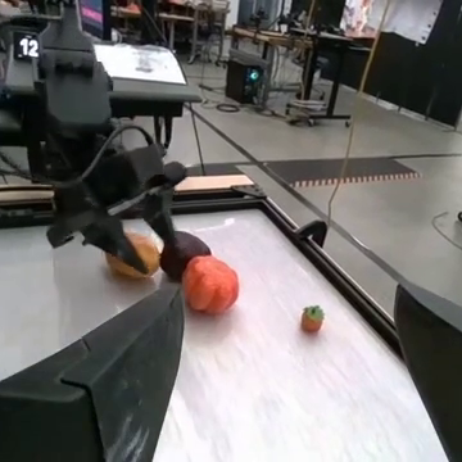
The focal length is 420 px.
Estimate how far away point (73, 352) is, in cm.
7.0
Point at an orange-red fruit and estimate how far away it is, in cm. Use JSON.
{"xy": [211, 277], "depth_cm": 55.7}
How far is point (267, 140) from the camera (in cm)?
423.5
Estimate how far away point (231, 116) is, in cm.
486.5
